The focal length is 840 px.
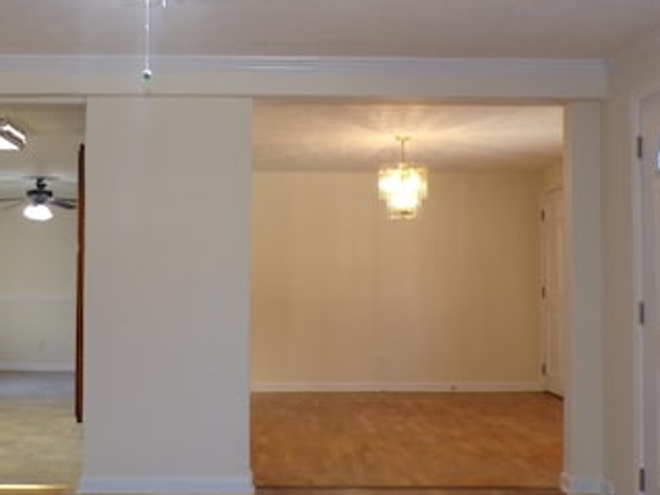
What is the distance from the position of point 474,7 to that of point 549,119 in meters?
2.81

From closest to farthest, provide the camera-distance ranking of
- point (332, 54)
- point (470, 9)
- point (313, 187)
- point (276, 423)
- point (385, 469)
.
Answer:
1. point (470, 9)
2. point (332, 54)
3. point (385, 469)
4. point (276, 423)
5. point (313, 187)

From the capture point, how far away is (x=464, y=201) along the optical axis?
28.5 ft

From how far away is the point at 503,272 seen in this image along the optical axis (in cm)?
868

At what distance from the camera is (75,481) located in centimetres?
477

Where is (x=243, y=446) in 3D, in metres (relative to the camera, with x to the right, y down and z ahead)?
(-0.46, 1.05, 4.44)

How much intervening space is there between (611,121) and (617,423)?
1.56 m

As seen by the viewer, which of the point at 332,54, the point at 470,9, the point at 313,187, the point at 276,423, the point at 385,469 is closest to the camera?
the point at 470,9

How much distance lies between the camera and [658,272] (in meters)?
3.92

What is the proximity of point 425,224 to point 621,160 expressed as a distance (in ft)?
14.3

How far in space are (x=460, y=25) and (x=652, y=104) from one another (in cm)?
102

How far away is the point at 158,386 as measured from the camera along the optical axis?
4382mm

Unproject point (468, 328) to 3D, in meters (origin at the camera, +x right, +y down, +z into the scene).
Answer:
(1.40, 0.82, 8.63)

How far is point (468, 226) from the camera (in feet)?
28.4

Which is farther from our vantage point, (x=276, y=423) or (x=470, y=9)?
(x=276, y=423)

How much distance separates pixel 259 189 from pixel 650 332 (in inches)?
205

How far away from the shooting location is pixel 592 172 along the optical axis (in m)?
4.59

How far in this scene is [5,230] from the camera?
10907mm

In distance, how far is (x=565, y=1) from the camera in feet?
11.2

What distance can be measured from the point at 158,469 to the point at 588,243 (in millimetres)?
2583

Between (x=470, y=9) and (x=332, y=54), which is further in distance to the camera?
(x=332, y=54)

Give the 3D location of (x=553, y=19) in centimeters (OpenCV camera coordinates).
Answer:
(96, -99, 368)

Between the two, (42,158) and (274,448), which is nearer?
(274,448)
